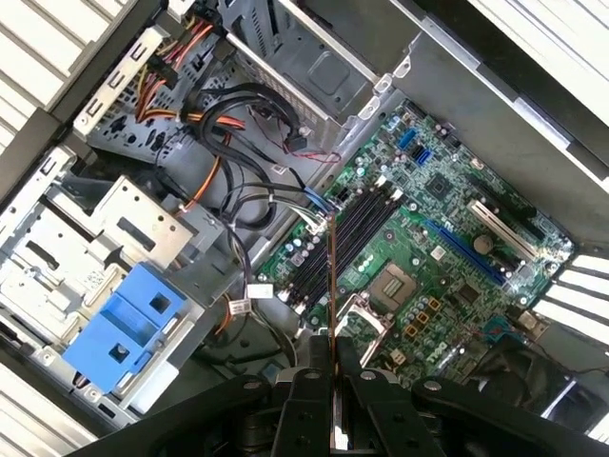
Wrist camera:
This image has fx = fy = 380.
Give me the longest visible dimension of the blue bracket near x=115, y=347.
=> It's about 0.084 m long.
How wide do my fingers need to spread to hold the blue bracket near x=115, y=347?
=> 0.045 m wide.
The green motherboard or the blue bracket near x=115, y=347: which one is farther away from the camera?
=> It would be the green motherboard.
